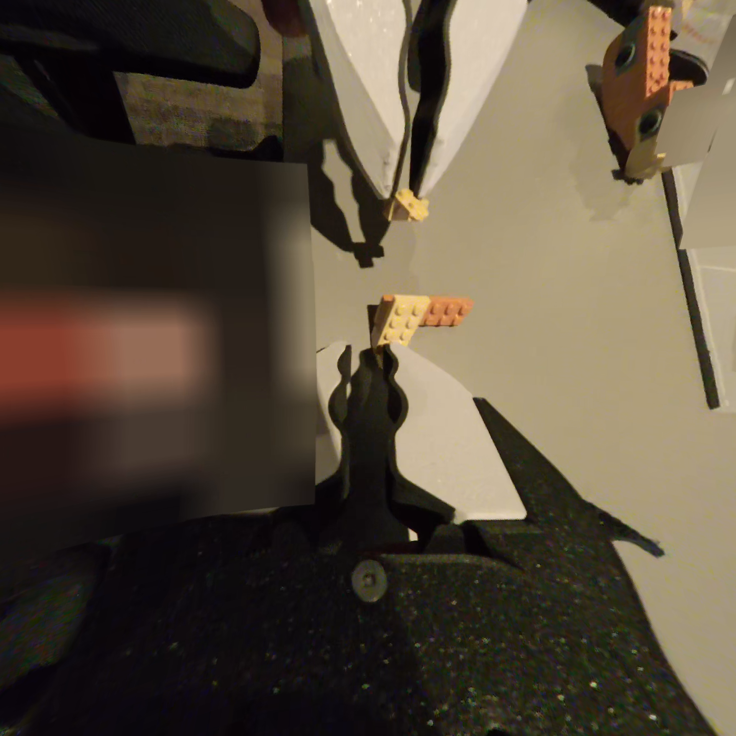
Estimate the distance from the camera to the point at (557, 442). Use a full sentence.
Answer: Judging by eye, the point at (557, 442) is 16.3cm from the camera.
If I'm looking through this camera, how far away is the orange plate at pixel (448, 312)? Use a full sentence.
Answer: Judging by eye, the orange plate at pixel (448, 312) is 15.4cm from the camera.
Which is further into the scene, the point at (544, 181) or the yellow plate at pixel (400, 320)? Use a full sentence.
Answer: Comparing the point at (544, 181) with the yellow plate at pixel (400, 320), the object at greater depth is the point at (544, 181).
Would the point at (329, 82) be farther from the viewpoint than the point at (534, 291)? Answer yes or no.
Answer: no
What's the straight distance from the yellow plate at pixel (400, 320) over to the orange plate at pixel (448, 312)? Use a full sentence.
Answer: distance from the yellow plate at pixel (400, 320) to the orange plate at pixel (448, 312) is roughly 3.2cm
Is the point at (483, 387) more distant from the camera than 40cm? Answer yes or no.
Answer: no
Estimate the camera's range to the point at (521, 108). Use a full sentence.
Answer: The point at (521, 108) lies at roughly 20.3cm from the camera.
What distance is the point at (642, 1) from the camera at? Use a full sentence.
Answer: The estimated depth of the point at (642, 1) from the camera is 22.6cm.
